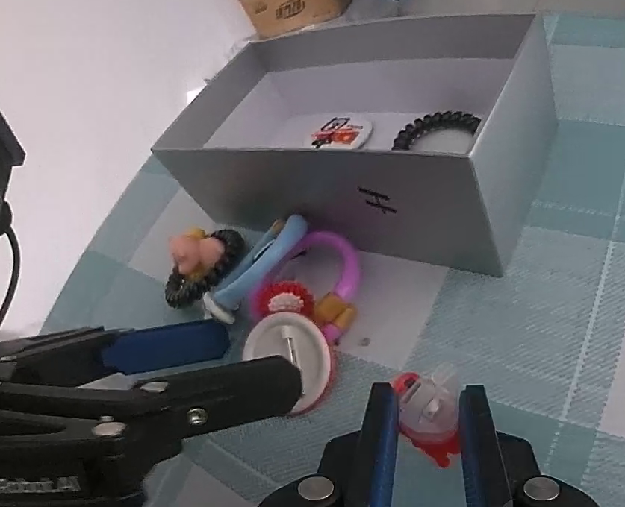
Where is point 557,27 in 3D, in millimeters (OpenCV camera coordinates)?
(148, -151, 241)

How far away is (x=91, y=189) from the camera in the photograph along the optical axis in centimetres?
103.5

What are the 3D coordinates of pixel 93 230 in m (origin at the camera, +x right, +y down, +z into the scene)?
(-0.554, -0.063, 1.061)

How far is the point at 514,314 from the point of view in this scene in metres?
0.152

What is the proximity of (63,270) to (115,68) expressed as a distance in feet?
1.605

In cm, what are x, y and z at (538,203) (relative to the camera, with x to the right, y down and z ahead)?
(9.2, -2.2, 17.4)

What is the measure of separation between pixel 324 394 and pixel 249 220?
10.7cm

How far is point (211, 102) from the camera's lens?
0.256 m

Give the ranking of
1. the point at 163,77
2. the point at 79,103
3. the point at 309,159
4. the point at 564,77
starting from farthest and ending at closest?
the point at 163,77, the point at 79,103, the point at 564,77, the point at 309,159

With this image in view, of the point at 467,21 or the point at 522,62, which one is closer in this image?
the point at 522,62

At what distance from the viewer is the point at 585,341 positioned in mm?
132

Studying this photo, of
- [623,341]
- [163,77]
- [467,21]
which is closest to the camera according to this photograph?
[623,341]

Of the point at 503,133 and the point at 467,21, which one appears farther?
the point at 467,21

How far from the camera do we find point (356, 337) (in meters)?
0.179

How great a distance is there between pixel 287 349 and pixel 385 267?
2.11 inches

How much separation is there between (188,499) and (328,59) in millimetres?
237

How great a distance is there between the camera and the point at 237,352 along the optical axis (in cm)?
20.6

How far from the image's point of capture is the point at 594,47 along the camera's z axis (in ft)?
0.708

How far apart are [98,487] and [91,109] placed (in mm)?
1092

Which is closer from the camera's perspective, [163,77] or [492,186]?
[492,186]

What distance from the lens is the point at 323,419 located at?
6.53 inches

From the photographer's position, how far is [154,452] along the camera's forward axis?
0.105 meters

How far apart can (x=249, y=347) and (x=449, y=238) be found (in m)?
0.091
